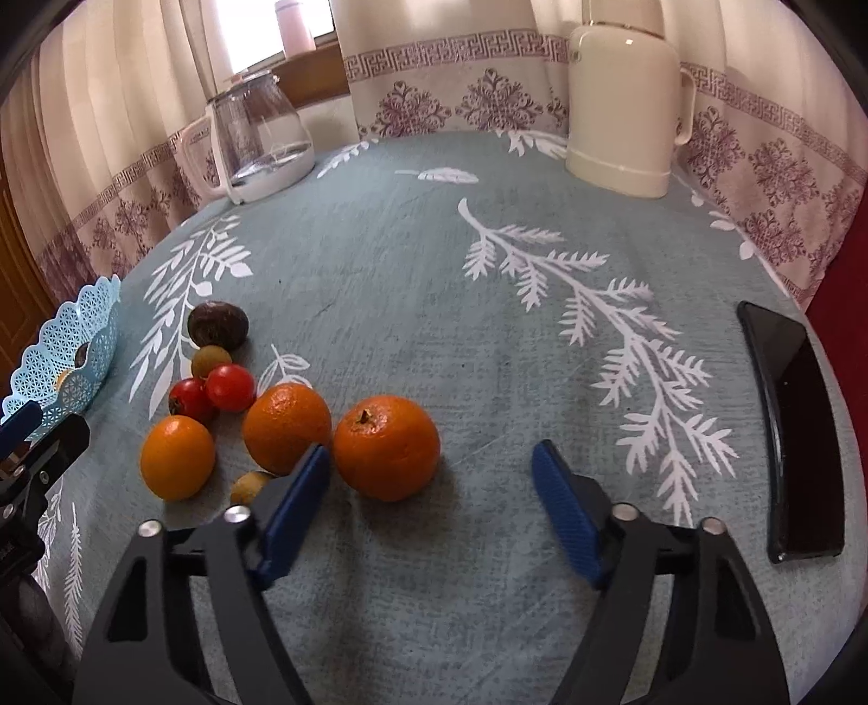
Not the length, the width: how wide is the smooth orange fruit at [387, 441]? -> 0.038 m
